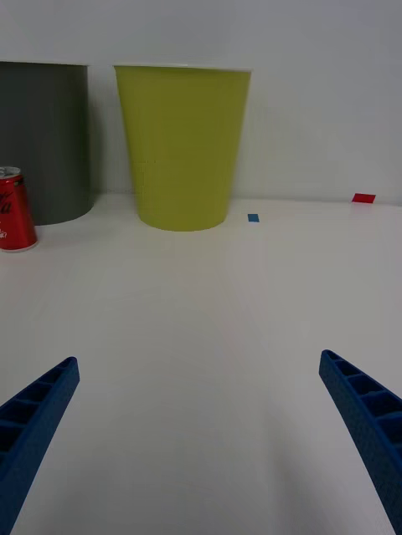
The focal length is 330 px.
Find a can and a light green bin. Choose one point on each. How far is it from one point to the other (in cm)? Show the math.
Can: at (14, 220), depth ≈ 42.6 cm
Light green bin: at (182, 146), depth ≈ 44.9 cm
Gap in the image plane ≈ 24.2 cm
Depth gap = 44.9 - 42.6 = 2.3 cm
Total distance = √(gap in the image plane² + depth gap²) = √(24.2² + 2.3²) = 24.3 cm
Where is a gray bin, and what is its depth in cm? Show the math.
Position in the image: (47, 143)
Opposite edges: (40, 64), (49, 224)
Apparent size = √((49 - 40)² + (224 - 64)²) = 160 px
Real size ≈ 22.7 cm
Depth = focal length × real size / apparent size = 330 × 22.7 / 160 = 46.8 cm
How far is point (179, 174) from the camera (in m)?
0.472
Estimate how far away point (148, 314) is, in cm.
34.5
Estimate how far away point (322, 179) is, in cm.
65.5
